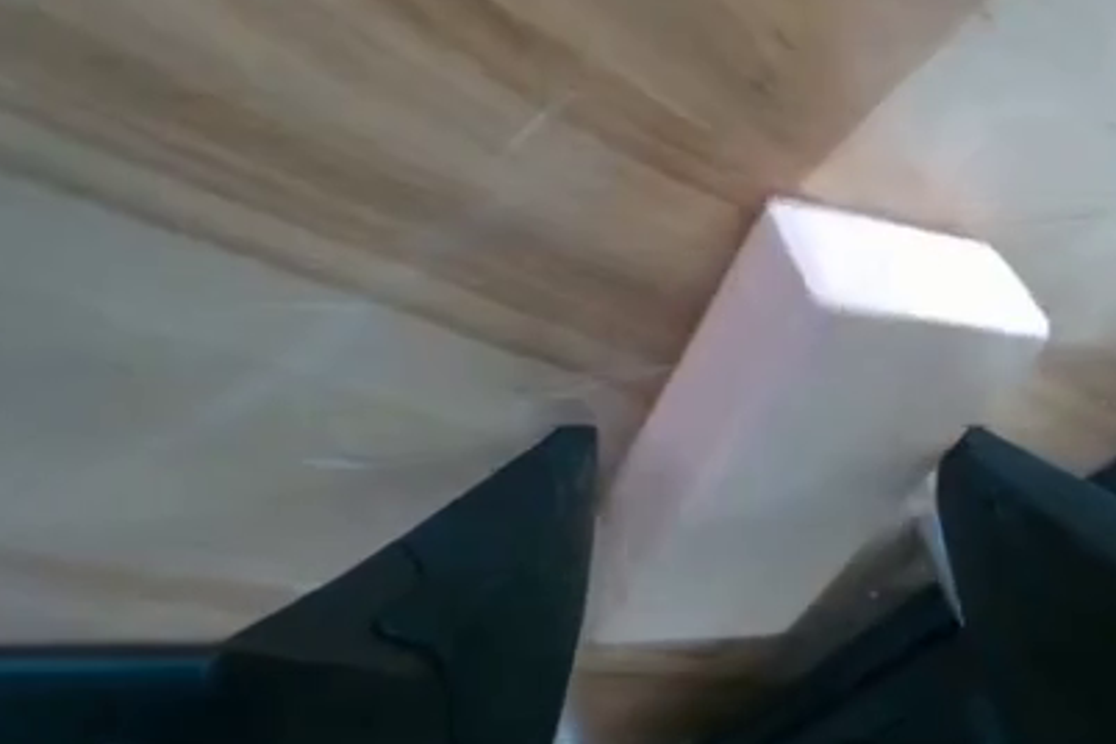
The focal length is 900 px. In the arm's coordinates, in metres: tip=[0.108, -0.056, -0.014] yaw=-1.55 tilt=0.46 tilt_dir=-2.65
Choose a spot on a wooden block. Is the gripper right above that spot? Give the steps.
Wooden block: at (817, 423)
Spot straight below the gripper: (778, 460)
Offset right in the picture: about 0.000 m
Offset up in the picture: about 0.016 m
Picture right, in the arm's axes = (cos(yaw), sin(yaw)) = (cos(-1.55), sin(-1.55)) = (0.021, -1.000)
Picture up, in the arm's axes = (-sin(yaw), cos(yaw)) = (1.000, 0.021)
Move = offset right * picture right + offset up * picture up = 0.000 * (0.021, -1.000) + 0.016 * (1.000, 0.021) = (0.016, 0.000) m
New position = tip + move = (0.108, -0.056) + (0.016, 0.000) = (0.124, -0.056) m
Distance to move = sqrt(0.016^2 + 0.000^2) = 0.016 m
Lined up (within 0.02 m)? 0.016 < 0.02, so yes
